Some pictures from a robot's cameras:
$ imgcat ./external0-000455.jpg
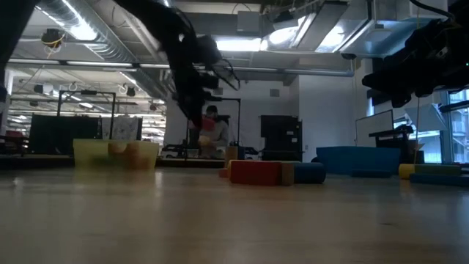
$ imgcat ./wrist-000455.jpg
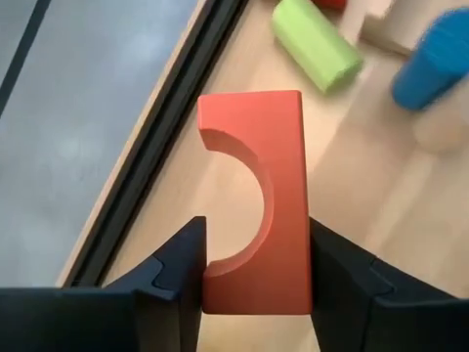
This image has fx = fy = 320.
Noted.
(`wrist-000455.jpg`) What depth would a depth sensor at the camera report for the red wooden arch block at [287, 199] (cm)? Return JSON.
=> {"estimate_cm": 7.7}
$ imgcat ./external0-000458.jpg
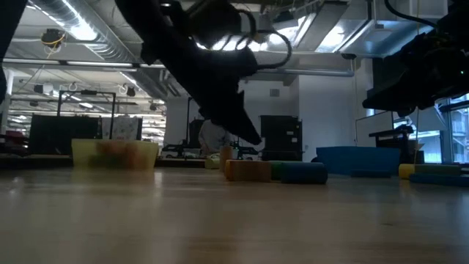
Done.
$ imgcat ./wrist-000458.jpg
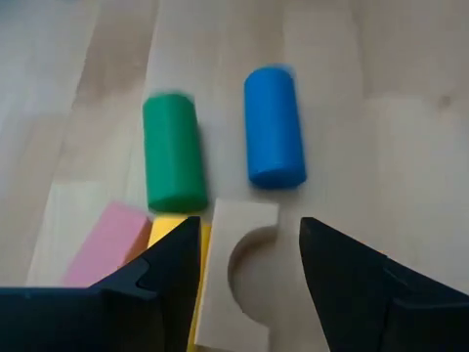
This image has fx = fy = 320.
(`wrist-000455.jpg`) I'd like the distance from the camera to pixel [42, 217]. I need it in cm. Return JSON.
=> {"estimate_cm": 122.8}
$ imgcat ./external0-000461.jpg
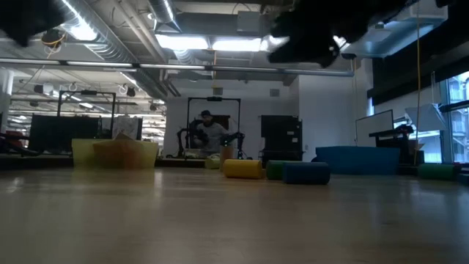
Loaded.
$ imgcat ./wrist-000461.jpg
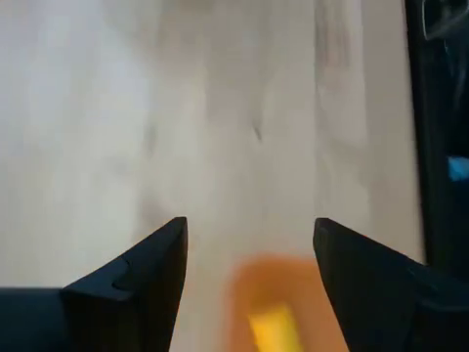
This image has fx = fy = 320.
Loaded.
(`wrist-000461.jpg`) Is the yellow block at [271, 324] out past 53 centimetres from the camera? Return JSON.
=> {"estimate": false}
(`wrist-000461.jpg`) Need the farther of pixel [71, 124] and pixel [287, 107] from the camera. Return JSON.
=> {"estimate": "pixel [287, 107]"}
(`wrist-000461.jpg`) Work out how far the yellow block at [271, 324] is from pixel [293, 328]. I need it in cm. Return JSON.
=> {"estimate_cm": 2.1}
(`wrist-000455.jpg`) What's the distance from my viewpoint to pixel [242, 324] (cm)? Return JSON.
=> {"estimate_cm": 21.5}
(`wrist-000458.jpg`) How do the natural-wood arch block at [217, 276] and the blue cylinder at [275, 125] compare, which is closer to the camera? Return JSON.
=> {"estimate": "natural-wood arch block"}
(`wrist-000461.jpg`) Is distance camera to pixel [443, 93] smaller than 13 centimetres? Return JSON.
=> {"estimate": false}
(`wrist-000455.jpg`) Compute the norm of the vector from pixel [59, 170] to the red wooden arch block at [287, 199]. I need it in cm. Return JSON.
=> {"estimate_cm": 134.9}
